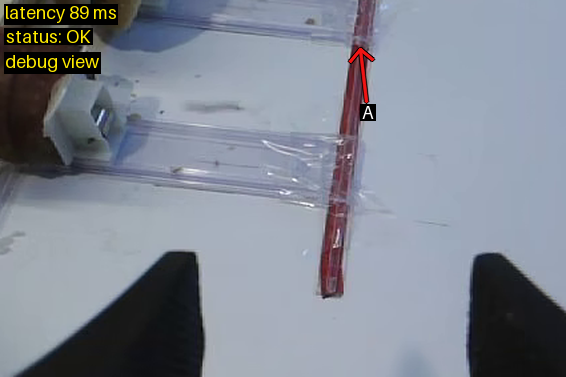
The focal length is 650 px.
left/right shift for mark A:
1.6 cm right
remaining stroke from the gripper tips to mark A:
27.4 cm
